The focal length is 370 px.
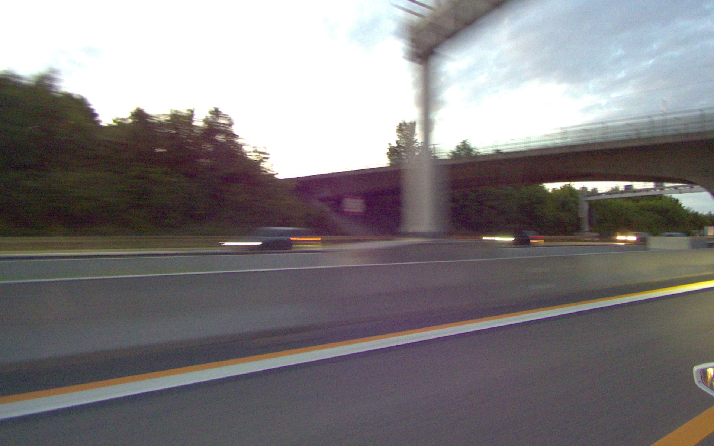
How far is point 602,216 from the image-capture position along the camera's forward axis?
61.0m

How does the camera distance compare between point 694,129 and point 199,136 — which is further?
point 199,136

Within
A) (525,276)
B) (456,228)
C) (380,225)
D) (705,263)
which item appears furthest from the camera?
(456,228)

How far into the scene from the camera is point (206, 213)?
32.0 metres

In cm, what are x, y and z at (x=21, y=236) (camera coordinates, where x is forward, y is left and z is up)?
(2525, 2330, -68)

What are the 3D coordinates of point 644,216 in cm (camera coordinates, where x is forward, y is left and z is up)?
(6600, -5127, 155)

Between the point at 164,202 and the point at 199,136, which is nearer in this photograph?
the point at 164,202

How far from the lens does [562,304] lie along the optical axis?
22.7ft

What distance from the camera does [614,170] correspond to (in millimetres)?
26119

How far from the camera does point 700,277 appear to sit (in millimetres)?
11124

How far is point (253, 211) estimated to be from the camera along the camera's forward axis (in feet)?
113

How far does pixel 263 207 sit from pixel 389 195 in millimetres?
16924

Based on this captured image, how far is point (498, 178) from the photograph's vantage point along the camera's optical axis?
38.1 m

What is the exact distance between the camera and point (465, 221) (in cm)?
4867

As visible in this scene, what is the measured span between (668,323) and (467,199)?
43878 millimetres

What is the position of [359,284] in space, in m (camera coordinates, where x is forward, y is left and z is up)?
(5.70, 0.01, -0.88)

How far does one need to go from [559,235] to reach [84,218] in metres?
56.2

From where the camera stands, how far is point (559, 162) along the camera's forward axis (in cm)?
2872

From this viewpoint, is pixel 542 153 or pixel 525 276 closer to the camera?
pixel 525 276

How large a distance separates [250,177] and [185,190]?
709 cm

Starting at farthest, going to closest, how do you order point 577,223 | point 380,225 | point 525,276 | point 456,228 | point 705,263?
point 577,223 → point 456,228 → point 380,225 → point 705,263 → point 525,276

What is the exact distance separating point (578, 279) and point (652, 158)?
76.6 ft

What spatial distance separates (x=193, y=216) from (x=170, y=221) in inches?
103
